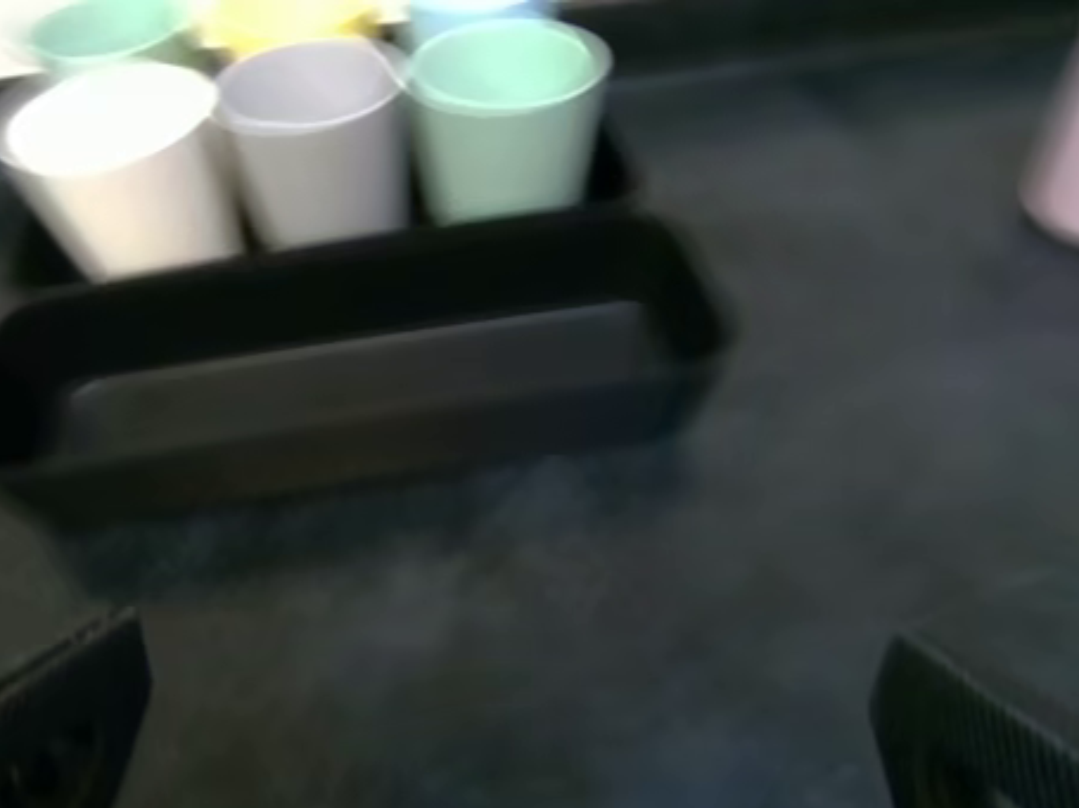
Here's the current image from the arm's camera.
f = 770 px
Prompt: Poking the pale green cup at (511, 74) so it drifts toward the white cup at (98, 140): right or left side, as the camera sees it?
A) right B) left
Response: A

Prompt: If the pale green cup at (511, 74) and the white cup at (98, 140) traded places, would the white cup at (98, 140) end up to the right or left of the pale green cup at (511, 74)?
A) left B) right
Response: B

